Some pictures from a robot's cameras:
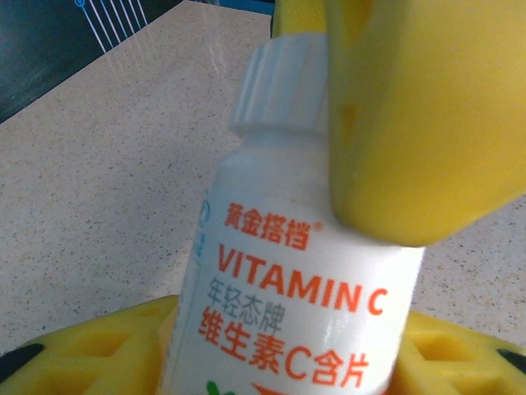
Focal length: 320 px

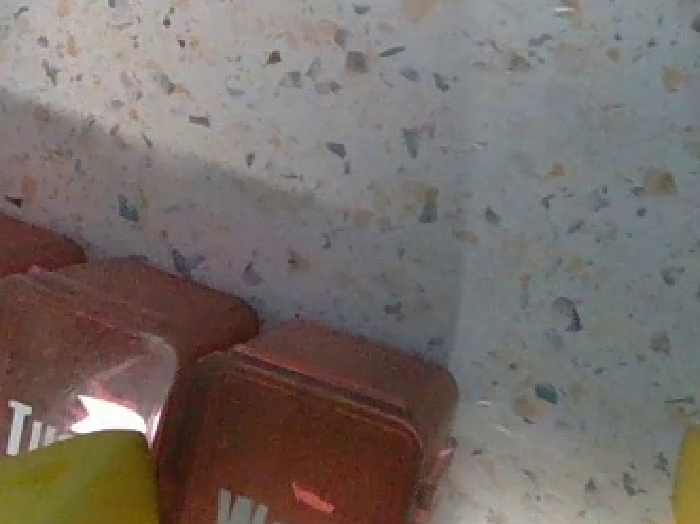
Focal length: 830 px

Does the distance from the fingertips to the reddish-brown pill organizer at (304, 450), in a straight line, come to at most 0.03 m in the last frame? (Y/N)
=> Y
